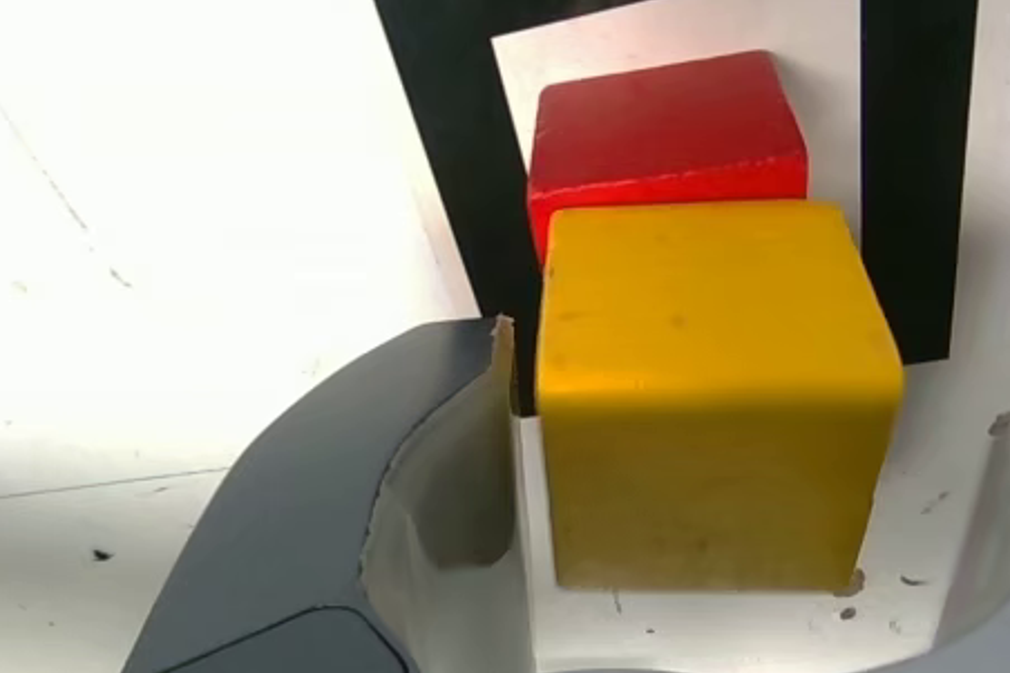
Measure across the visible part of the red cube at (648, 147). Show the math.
Actual size ~ 4.1 cm
Opposite edges: (528, 177), (795, 112)
Apparent size = sqrt((795 - 528)**2 + (177 - 112)**2) = 275 px
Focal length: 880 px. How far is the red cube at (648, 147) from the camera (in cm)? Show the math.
Distance from the camera = focal length * actual size / apparent size = 880 * 4.1 / 275 = 13.1 cm
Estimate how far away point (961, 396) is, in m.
0.195
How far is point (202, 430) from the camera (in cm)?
22.4
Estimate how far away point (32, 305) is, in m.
0.201
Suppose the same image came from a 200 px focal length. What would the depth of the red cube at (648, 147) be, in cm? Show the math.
Distance from the camera = focal length * actual size / apparent size = 200 * 4.1 / 275 = 3.0 cm
